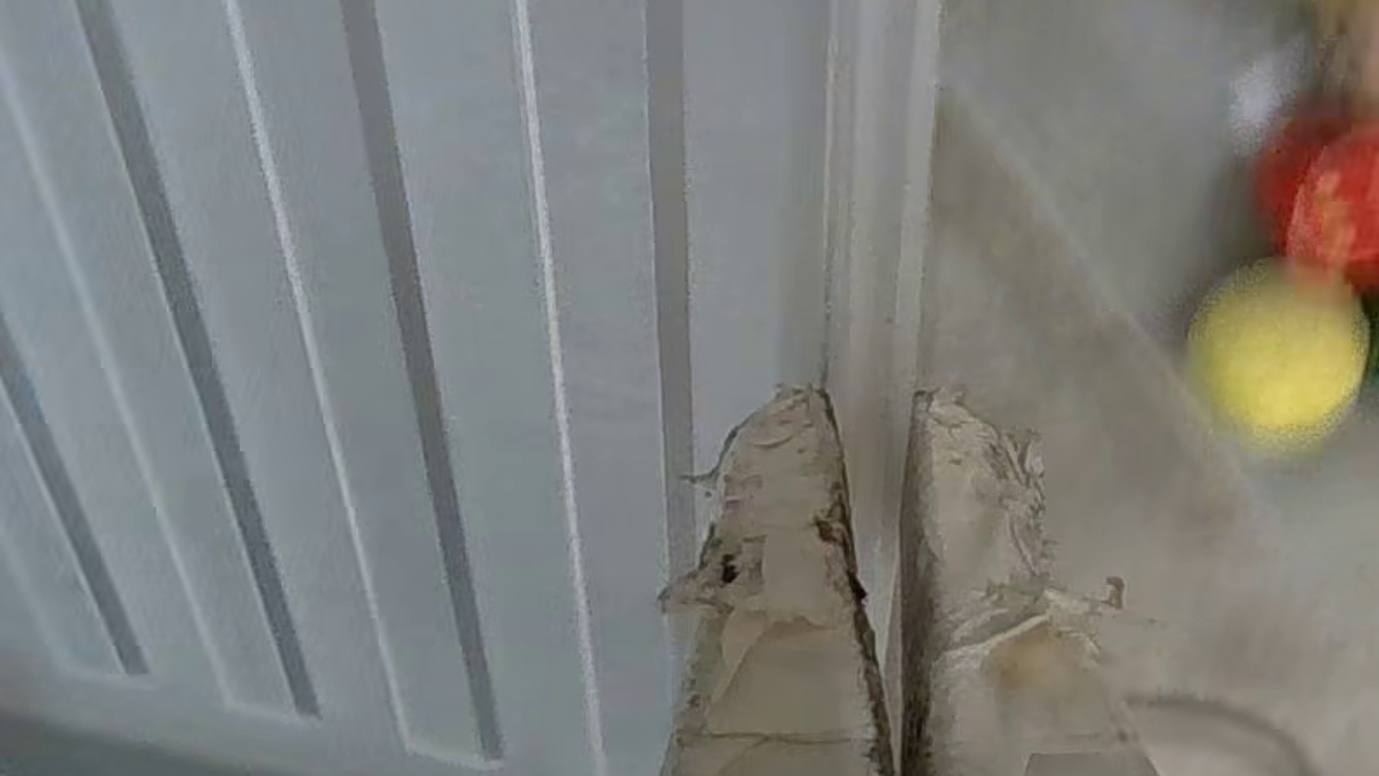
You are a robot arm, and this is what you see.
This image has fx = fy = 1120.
Which side of the yellow-green tennis ball do I nudge, right or left, so it ends up farther from the middle of the image? left
Suppose the lens faces south horizontally: is the yellow-green tennis ball more to the east or west of the image centre? west
